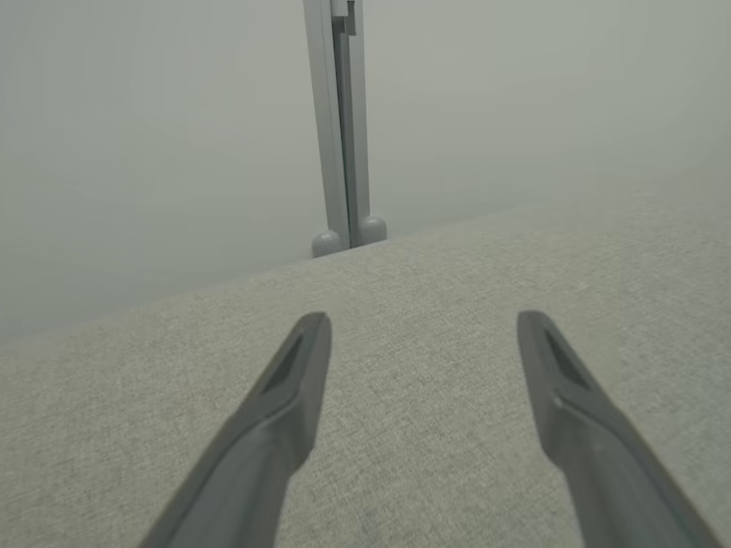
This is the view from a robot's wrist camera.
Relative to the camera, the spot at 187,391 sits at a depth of 0.219 m.
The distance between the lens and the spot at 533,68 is 0.667 m.
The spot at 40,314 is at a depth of 0.540 m.
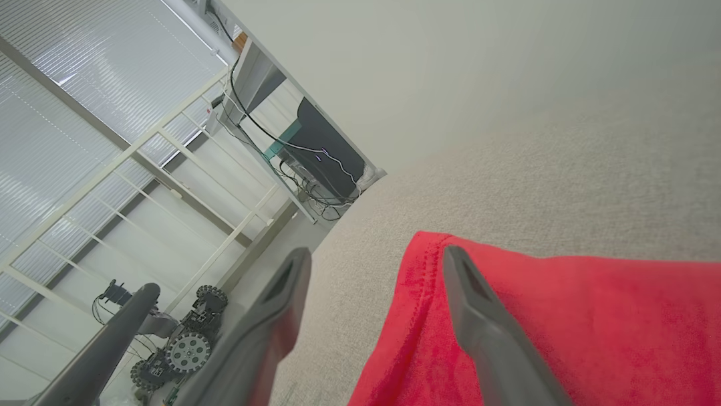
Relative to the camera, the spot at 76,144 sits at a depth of 1.985 m.
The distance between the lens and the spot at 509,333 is 0.068 m.
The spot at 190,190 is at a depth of 2.332 m.
